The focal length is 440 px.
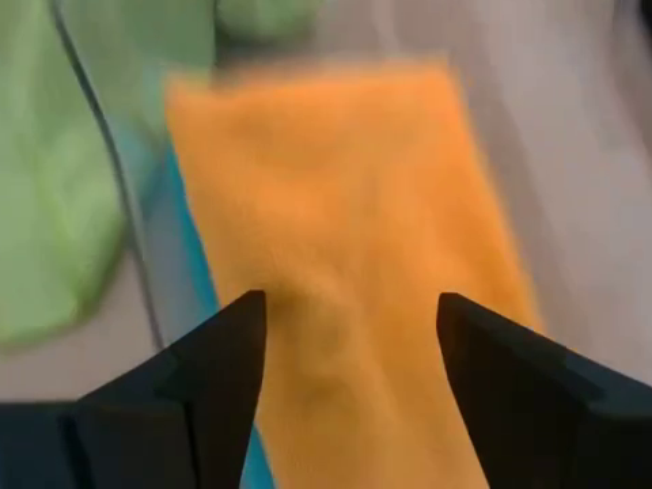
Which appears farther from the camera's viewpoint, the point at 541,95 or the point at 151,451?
the point at 541,95

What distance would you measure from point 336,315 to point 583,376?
5.8 centimetres

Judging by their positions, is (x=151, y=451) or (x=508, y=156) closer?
(x=151, y=451)

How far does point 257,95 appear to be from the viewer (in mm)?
118

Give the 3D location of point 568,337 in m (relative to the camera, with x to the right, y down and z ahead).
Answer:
(0.116, 0.045, 0.213)

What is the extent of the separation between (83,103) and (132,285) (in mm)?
82

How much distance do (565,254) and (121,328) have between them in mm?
210

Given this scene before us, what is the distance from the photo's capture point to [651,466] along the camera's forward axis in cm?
5.0

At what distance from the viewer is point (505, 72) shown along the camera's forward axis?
234 millimetres

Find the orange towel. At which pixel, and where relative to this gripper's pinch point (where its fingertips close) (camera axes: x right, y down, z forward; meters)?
(344, 245), offset (-0.003, -0.018, 0.008)

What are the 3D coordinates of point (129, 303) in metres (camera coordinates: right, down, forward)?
(-0.083, 0.025, 0.185)

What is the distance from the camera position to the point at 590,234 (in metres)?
0.224

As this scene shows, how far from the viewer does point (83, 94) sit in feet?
0.620

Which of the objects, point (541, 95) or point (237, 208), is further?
point (541, 95)

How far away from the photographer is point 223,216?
0.111 metres

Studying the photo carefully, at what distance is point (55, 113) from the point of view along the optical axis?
18.6cm

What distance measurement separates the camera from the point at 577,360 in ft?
0.247

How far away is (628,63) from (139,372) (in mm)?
293
